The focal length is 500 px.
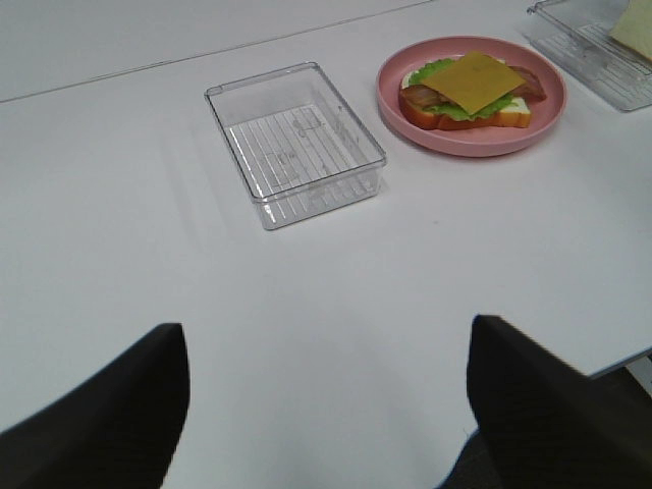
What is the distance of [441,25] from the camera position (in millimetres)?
723

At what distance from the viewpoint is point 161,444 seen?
10.2cm

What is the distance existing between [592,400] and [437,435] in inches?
11.66

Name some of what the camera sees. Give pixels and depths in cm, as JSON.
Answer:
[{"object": "plate", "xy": [398, 107], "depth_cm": 58.8}]

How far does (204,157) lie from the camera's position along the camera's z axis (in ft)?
1.810

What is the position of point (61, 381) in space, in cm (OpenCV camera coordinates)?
(-19.9, 12.1, 38.5)

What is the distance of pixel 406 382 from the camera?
1.229 feet

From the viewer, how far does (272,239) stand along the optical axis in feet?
1.545

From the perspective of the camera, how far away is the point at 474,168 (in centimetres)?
52.7

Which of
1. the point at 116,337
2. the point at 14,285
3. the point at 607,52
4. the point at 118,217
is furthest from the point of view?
the point at 607,52

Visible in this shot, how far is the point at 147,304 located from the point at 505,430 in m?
0.377

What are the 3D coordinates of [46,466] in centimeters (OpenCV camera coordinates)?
(-3.5, 3.1, 6.4)

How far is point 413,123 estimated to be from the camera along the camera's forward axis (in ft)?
1.859

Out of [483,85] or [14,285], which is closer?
[14,285]

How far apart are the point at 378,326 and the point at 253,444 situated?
129 millimetres

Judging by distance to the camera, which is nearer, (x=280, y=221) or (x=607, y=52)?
(x=280, y=221)

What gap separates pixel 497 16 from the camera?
733 mm

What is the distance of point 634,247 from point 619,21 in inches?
14.36
